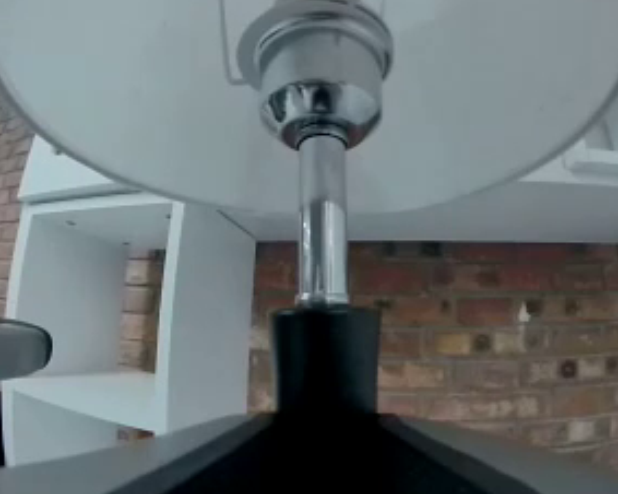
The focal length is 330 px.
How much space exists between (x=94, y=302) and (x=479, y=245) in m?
0.690

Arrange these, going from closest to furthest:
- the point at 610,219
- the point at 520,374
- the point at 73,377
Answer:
the point at 610,219 < the point at 73,377 < the point at 520,374

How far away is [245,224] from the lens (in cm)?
47.2

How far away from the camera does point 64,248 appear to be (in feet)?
1.490

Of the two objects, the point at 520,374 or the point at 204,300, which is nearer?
the point at 204,300

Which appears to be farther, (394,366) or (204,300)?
(394,366)

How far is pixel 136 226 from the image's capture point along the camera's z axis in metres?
0.445

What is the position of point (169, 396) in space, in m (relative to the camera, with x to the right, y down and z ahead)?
(-0.141, 0.148, 0.301)

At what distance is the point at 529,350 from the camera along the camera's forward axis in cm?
49.9

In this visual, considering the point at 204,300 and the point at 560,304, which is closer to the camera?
the point at 204,300

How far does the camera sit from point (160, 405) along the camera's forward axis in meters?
0.297

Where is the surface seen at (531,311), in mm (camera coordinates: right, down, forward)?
(400, 115, 514)

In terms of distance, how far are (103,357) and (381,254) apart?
1.759ft

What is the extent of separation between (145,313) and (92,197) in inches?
14.04

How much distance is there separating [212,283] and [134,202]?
0.444 ft

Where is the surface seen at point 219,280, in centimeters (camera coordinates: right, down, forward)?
(-11.8, 4.4, 42.6)

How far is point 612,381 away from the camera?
44.8 centimetres

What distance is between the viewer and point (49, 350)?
0.513ft

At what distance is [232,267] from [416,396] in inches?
14.82

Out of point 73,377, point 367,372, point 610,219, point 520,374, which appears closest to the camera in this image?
point 367,372

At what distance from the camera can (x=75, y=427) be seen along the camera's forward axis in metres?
0.434

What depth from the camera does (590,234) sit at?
429 mm

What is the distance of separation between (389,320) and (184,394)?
0.364m
